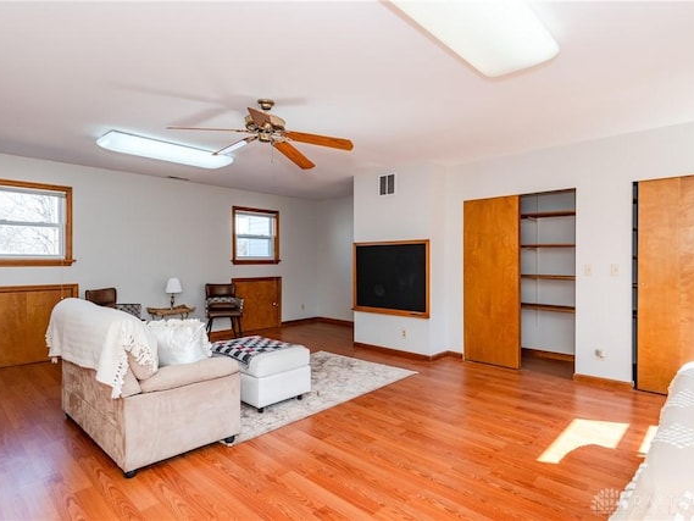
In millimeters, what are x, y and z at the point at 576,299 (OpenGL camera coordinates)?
(2412, -412, -4296)

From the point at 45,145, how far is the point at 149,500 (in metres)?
3.90

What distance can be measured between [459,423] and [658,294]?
7.70 ft

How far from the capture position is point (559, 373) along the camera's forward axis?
4.54 m

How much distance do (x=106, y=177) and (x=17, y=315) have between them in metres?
2.01

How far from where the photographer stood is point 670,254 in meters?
3.77

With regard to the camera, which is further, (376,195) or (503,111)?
(376,195)

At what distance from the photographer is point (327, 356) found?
521 cm

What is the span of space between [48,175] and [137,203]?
108 cm

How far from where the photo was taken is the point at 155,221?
584 cm

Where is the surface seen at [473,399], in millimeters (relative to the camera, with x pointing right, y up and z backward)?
(1161, -1276, -3716)

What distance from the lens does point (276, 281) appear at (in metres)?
7.45

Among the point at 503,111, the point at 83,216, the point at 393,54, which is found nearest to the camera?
the point at 393,54

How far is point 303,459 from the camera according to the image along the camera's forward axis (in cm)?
257

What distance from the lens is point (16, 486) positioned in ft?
7.28

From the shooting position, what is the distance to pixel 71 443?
108 inches

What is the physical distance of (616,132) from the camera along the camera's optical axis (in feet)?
12.9

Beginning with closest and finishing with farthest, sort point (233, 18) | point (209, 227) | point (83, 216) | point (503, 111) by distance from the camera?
point (233, 18) < point (503, 111) < point (83, 216) < point (209, 227)

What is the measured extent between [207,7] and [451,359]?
459cm

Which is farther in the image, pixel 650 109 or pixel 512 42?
pixel 650 109

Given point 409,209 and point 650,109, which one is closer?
point 650,109

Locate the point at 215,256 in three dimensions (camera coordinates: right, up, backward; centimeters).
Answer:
(-217, 6, -656)

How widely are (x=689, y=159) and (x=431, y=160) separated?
2.45 meters
